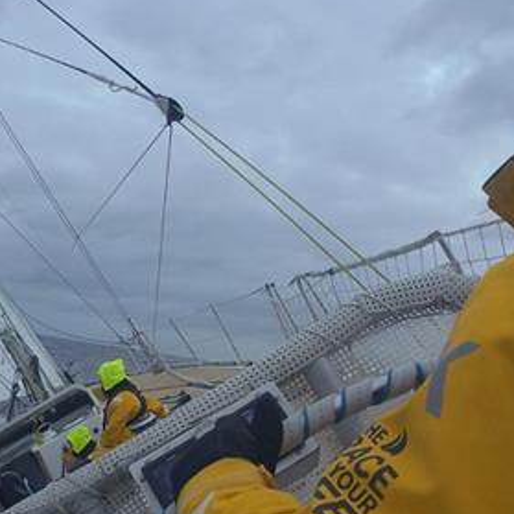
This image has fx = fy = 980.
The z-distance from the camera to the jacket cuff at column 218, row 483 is 105 centimetres.
